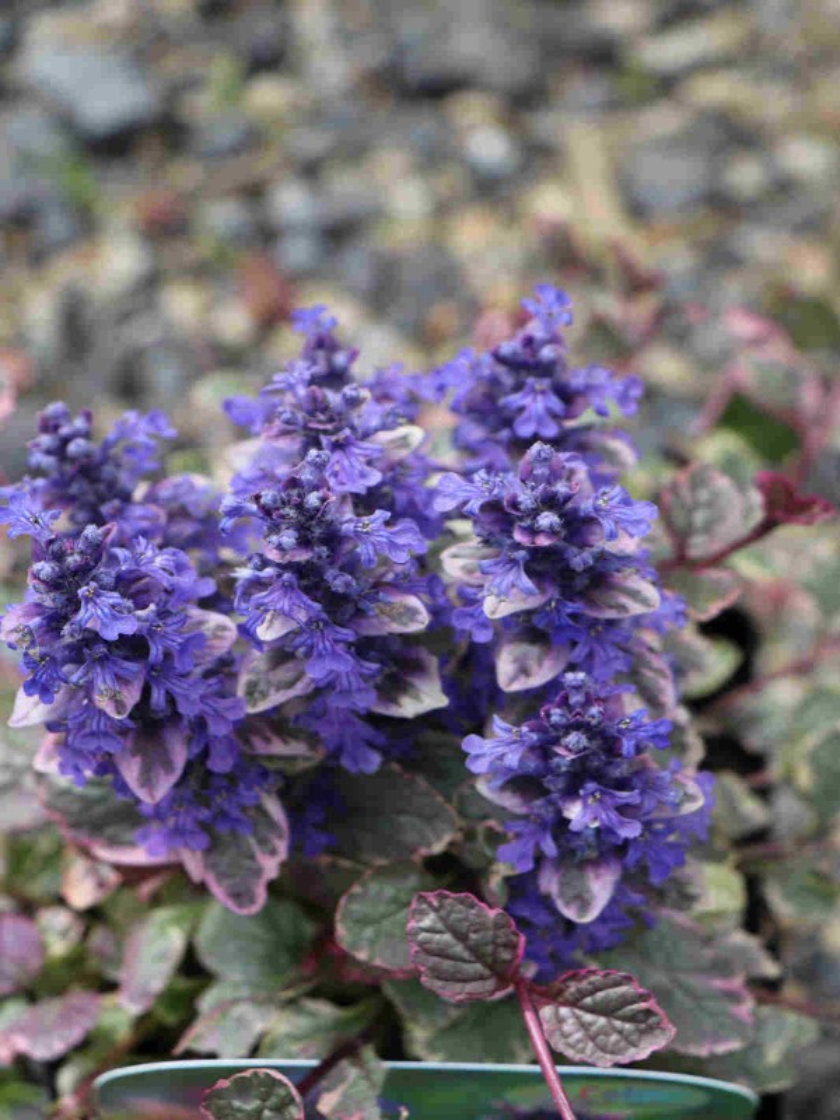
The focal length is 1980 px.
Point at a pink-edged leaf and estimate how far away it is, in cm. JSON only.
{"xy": [690, 986], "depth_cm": 29.8}
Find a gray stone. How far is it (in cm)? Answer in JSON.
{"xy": [88, 84], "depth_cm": 59.5}
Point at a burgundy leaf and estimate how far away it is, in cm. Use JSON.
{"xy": [602, 1018], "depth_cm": 26.0}
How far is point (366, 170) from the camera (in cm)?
58.1
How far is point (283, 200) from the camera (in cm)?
57.1
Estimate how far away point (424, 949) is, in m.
0.263
